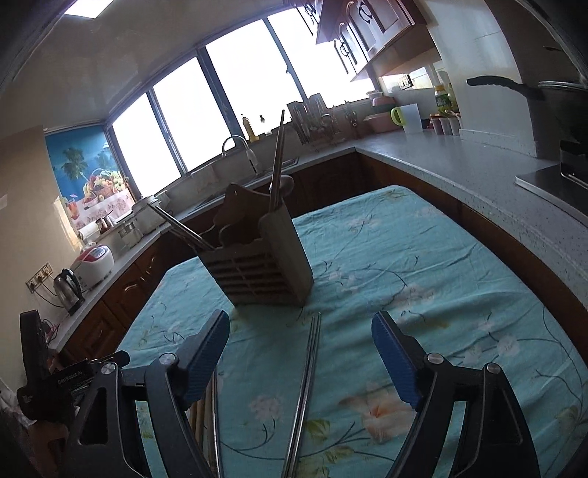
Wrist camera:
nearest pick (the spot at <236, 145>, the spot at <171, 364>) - the spot at <171, 364>
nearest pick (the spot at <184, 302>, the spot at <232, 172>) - the spot at <184, 302>
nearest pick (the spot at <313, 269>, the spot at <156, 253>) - the spot at <313, 269>
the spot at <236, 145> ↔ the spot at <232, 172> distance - 23 centimetres
